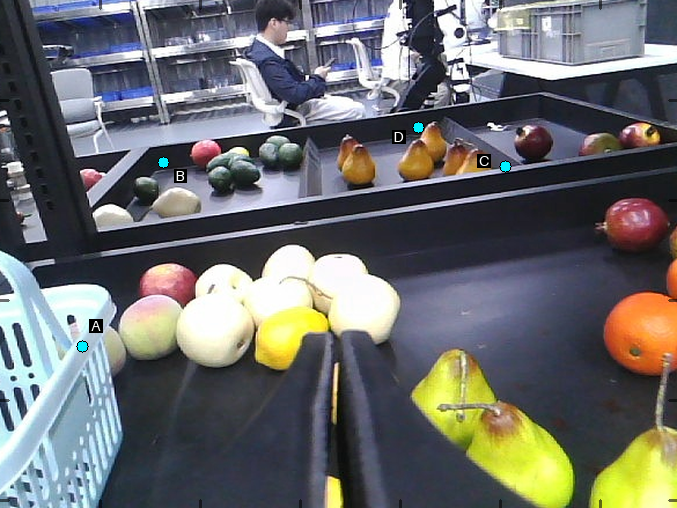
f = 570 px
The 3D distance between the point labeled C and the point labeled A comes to 87.2 cm.
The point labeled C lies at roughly 110.1 cm from the camera.
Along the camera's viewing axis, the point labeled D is 164.9 cm out.
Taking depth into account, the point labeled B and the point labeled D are 73.2 cm apart.
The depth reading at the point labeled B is 160.4 cm.
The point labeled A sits 43.9 cm from the camera.
